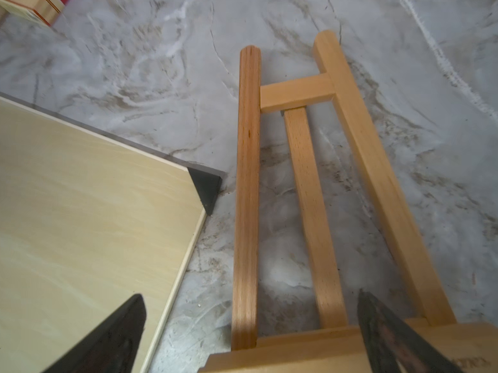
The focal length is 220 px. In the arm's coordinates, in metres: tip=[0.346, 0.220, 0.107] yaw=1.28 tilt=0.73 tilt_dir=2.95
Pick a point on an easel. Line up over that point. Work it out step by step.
Easel: pixel (485, 349)
Going straight down, the gripper lands at: (262, 275)
Gap right in the picture ≈ 0.129 m
Gap up in the picture ≈ -0.028 m
Picture right, in the arm's axes = (cos(yaw), sin(yaw)) = (cos(1.28), sin(1.28)) = (0.287, 0.958)
Picture up, in the arm's axes = (-sin(yaw), cos(yaw)) = (-0.958, 0.287)
Move = gap right × picture right + gap up × picture up = 0.129 × (0.287, 0.958) + (-0.028) × (-0.958, 0.287) = (0.064, 0.116) m
New position = tip + move = (0.346, 0.220) + (0.064, 0.116) = (0.410, 0.336) m
Length of the move = √(0.064² + 0.116²) = 0.132 m
Lined up before the move (within 0.02 m)? 0.132 ≥ 0.02, so no
